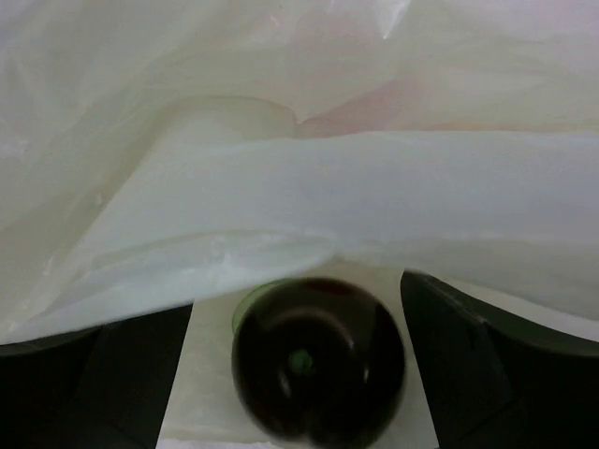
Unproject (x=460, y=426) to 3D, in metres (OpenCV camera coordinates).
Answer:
(0.043, 0.051, 0.095)

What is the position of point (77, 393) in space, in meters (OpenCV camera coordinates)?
(-0.043, 0.033, 0.073)

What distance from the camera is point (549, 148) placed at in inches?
6.67

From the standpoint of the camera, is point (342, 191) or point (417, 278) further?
point (342, 191)

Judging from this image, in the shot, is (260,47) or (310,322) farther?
(260,47)

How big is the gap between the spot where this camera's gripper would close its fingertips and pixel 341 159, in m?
0.066

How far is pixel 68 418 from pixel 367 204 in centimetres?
13.7

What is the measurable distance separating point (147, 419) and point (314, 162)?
126 mm

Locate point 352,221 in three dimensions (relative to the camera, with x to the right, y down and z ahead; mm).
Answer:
(27, -3, 172)

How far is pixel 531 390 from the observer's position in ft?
0.215

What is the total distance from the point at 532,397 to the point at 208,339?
0.503 ft

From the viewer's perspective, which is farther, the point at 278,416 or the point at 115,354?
the point at 278,416

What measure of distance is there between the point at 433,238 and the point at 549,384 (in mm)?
110

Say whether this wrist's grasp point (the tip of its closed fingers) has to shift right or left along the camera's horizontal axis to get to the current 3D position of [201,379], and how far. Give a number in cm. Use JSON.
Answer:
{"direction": "left", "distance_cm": 4.7}

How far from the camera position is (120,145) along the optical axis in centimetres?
19.6

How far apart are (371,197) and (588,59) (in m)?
0.131

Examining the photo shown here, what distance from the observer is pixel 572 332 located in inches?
6.02

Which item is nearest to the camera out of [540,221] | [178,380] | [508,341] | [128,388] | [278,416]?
[508,341]

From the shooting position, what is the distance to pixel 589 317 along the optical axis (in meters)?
0.154

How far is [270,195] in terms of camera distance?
0.588 feet

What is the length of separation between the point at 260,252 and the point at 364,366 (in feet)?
0.260

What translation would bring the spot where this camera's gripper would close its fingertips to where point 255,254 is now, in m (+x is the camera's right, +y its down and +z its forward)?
(-0.019, -0.008, 0.027)

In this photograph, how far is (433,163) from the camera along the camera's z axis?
17.2 centimetres

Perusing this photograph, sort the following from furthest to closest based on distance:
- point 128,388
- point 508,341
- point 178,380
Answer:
point 178,380 → point 128,388 → point 508,341

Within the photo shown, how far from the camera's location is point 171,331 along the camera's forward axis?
0.125m

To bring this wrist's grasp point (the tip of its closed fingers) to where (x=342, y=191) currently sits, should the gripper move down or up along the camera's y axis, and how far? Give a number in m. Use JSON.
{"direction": "up", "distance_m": 0.038}

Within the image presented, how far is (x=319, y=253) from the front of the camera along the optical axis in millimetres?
174
